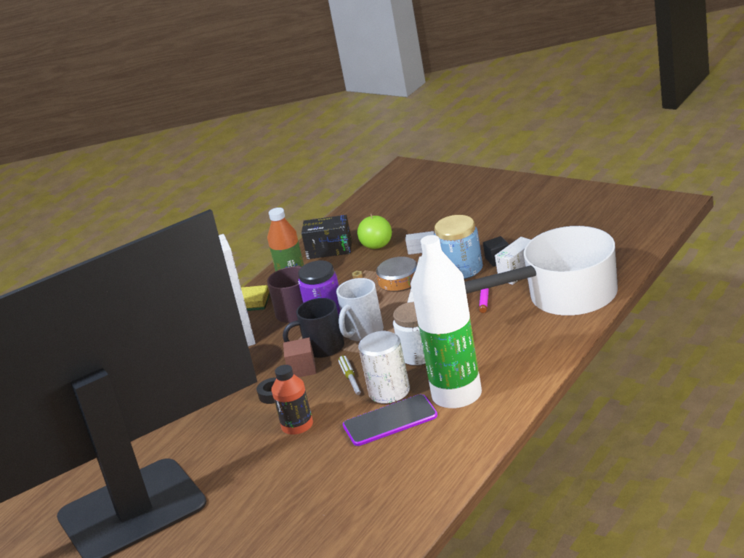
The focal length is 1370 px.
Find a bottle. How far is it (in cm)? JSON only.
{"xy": [291, 401], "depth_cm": 235.1}
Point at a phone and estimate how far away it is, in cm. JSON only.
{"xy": [389, 420], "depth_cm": 235.9}
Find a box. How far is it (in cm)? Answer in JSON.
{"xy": [326, 237], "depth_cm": 288.4}
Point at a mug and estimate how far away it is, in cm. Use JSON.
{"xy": [359, 309], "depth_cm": 256.5}
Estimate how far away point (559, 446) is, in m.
3.523
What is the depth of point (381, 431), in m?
2.335
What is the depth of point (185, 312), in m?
2.189
